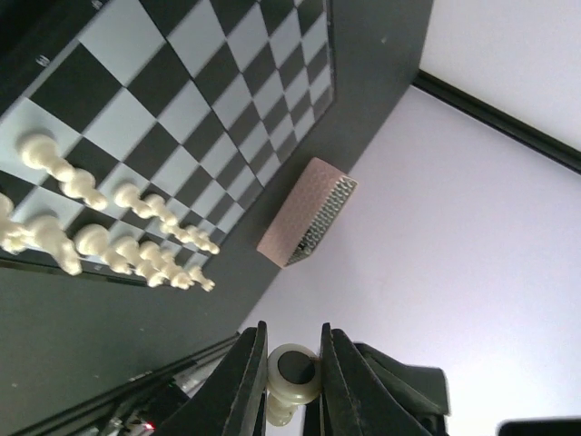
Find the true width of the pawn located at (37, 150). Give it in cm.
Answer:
1.3 centimeters
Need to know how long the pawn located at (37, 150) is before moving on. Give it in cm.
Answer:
2.5 centimeters
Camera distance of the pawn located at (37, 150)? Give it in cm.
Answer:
15.3 centimeters
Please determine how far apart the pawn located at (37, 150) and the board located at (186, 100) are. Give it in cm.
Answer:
8.9 centimeters
